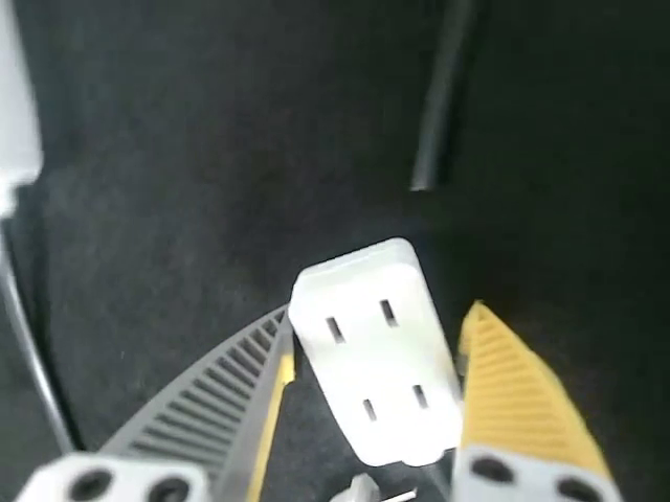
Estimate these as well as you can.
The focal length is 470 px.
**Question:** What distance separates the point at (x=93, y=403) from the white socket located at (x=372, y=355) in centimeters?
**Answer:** About 8.6 cm apart.

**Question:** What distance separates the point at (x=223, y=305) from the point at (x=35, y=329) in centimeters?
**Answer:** About 5.8 cm apart.

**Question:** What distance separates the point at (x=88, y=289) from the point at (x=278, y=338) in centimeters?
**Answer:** About 5.7 cm apart.

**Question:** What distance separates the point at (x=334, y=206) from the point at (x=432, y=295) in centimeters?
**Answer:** About 3.2 cm apart.

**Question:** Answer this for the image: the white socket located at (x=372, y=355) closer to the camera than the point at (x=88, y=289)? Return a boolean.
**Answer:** true

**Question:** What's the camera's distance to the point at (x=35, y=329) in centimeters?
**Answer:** Roughly 13.6 cm from the viewpoint.

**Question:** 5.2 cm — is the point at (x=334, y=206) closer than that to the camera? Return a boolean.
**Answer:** false

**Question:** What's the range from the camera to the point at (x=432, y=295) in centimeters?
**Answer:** The camera is 11.6 cm from the point at (x=432, y=295).

